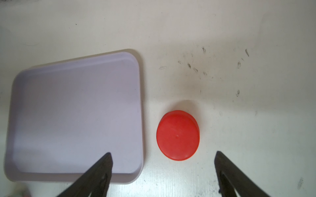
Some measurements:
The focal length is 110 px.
- Distance from the jaw tips to the round red lid at (178, 135) along the approach axis in meters? Roughly is fine. Number only.
= 0.06
- Relative to where the hand is now, is the round red lid at (178, 135) left or right?
= right
